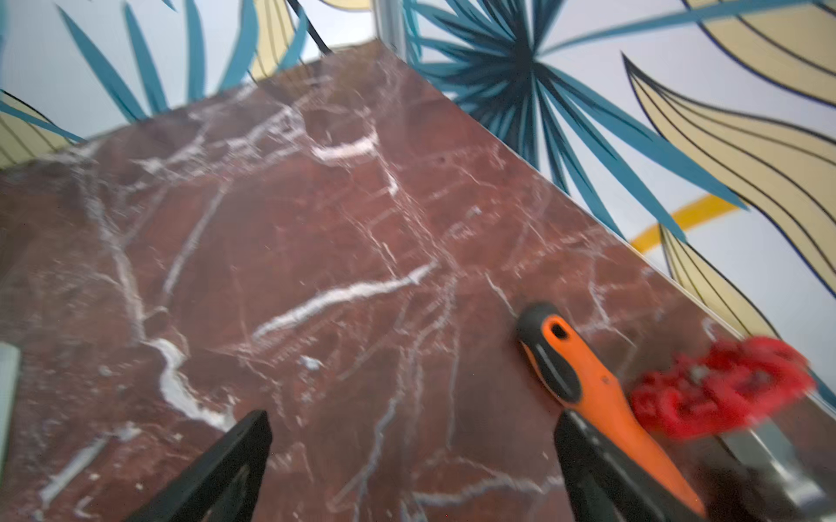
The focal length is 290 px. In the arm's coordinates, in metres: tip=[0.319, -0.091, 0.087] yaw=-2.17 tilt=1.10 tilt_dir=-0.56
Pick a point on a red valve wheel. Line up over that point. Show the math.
Red valve wheel: at (719, 389)
Where the gripper would land: (422, 450)
Offset right in the image ≈ 0.117 m
Offset up in the image ≈ 0.015 m
Image right, in the arm's axes = (cos(yaw), sin(yaw)) = (cos(-2.17), sin(-2.17)) = (-0.564, -0.826)
Image up, in the arm's axes = (-sin(yaw), cos(yaw)) = (0.826, -0.564)
Move = offset right · image right + offset up · image up = 0.117 · (-0.564, -0.826) + 0.015 · (0.826, -0.564) = (-0.054, -0.105) m
Target = tip + move = (0.319, -0.091) + (-0.054, -0.105) = (0.265, -0.196) m
Distance to move = √((-0.054)² + (-0.105)²) = 0.118 m
Already lined up (within 0.02 m)? 0.118 ≥ 0.02, so no
